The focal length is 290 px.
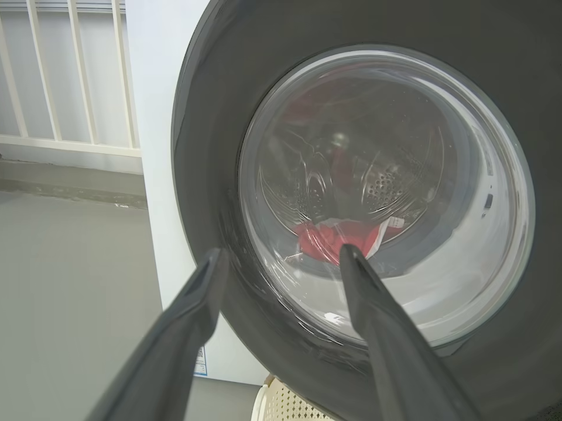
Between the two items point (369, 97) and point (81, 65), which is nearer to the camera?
point (369, 97)

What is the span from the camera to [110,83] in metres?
1.326

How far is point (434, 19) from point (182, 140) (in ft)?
0.980

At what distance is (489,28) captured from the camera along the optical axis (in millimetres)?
260

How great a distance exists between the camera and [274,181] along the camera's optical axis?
45.0cm

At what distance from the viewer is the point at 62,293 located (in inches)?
32.93

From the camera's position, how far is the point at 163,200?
1.416 feet

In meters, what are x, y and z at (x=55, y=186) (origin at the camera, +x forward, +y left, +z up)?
(1.408, 1.102, 0.115)

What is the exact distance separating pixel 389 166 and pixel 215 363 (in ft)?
1.648

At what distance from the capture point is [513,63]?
269mm

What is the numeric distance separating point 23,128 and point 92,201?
513mm

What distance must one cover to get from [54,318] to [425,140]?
96.3cm

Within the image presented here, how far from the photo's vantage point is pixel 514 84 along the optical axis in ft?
0.909

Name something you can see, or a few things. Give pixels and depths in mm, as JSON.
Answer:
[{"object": "white railing", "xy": [42, 76], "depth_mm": 1315}, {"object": "low step", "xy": [53, 182], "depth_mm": 1440}, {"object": "clothes", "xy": [328, 237], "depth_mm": 480}]

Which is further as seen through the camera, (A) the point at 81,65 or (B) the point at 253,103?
(A) the point at 81,65

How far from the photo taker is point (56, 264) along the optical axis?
0.966 metres

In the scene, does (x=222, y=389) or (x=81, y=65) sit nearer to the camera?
(x=222, y=389)

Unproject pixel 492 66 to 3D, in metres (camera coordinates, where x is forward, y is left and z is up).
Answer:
(0.277, -0.215, 0.147)
